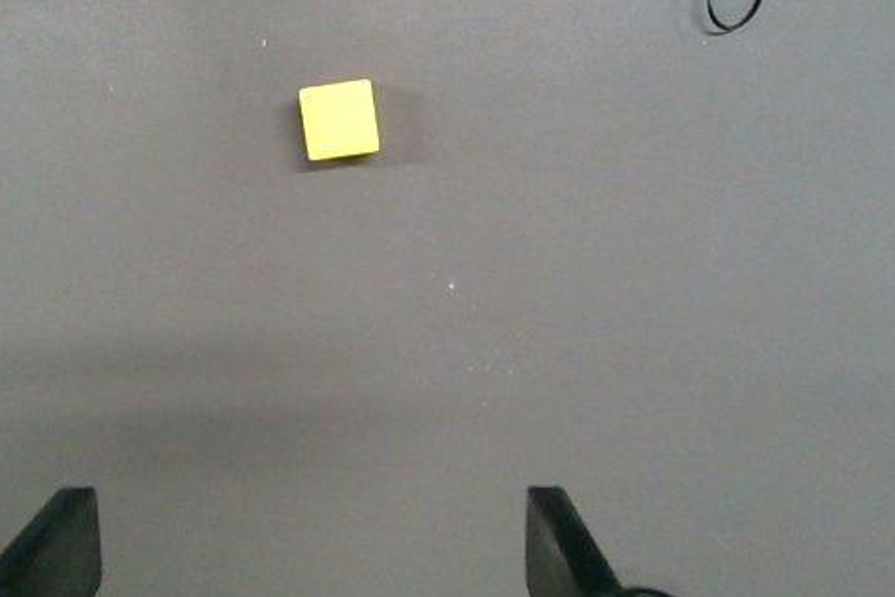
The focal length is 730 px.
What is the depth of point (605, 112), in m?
0.548
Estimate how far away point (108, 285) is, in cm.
58.4
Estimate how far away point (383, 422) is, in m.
0.599
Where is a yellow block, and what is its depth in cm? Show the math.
Pixel: (338, 110)
Edge pixels: (334, 83), (344, 156)
Apparent size = sqrt((344 - 334)^2 + (156 - 83)^2) = 74 px
Real size ≈ 5.3 cm
Distance = focal length * real size / apparent size = 730 * 5.3 / 74 = 52.3 cm
